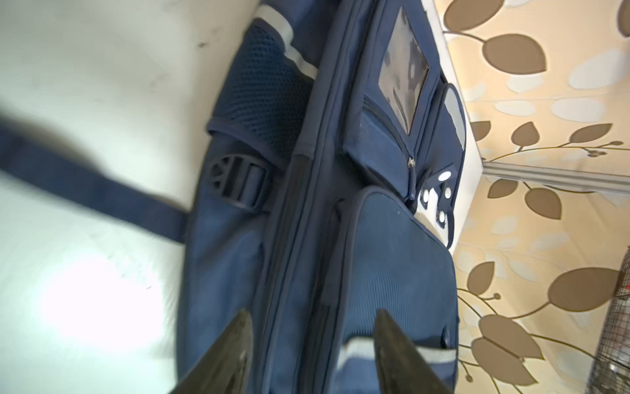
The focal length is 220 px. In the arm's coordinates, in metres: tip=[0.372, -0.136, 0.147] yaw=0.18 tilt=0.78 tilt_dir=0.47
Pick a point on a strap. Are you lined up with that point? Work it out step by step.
Strap: at (125, 199)
Where the gripper would land if it went straight down: (210, 229)
Offset right in the picture ≈ -0.049 m
Offset up in the picture ≈ 0.034 m
Picture right, in the arm's axes = (cos(yaw), sin(yaw)) = (cos(0.18), sin(0.18)) = (0.984, 0.179)
Picture up, in the arm's axes = (-sin(yaw), cos(yaw)) = (-0.179, 0.984)
Move = offset right * picture right + offset up * picture up = -0.049 * (0.984, 0.179) + 0.034 * (-0.179, 0.984) = (-0.054, 0.025) m
Target = tip + move = (0.372, -0.136) + (-0.054, 0.025) = (0.318, -0.111) m
Length of the move = sqrt((-0.054)^2 + 0.025^2) = 0.060 m
Lined up (within 0.02 m)? 0.060 >= 0.02, so no
